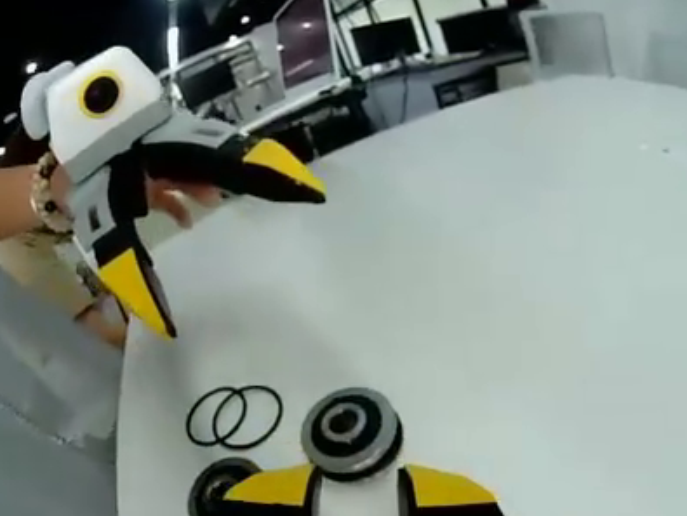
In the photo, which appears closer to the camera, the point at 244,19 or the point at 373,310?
the point at 373,310

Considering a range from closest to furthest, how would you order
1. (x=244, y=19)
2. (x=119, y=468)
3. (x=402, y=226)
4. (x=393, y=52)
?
(x=119, y=468) < (x=402, y=226) < (x=393, y=52) < (x=244, y=19)

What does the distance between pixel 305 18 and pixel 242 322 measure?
671 millimetres

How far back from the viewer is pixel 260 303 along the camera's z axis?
0.287 metres

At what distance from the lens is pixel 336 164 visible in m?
0.570

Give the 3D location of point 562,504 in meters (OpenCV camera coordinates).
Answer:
(0.081, 0.090, 0.095)

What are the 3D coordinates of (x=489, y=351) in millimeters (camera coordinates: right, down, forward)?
(74, 47, 173)

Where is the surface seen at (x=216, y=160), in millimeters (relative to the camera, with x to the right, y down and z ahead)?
(-70, -54, 189)

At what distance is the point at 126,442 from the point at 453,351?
0.717 feet

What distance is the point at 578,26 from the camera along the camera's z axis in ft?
3.761

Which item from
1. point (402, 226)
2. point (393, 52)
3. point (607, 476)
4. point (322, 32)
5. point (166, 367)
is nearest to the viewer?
point (607, 476)

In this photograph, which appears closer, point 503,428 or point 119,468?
point 503,428

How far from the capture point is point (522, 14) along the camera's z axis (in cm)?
128.5

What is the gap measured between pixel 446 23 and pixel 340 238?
3428mm

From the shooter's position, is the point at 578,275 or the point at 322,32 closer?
the point at 578,275

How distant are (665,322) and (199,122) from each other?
291 millimetres

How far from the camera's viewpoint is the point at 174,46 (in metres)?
3.851

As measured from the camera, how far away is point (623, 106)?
0.463m

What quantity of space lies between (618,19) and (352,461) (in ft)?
7.281

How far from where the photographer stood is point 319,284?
28.1 centimetres

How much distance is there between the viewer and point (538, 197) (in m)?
0.288

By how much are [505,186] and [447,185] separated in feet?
0.203

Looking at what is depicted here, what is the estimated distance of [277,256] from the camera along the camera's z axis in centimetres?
34.8
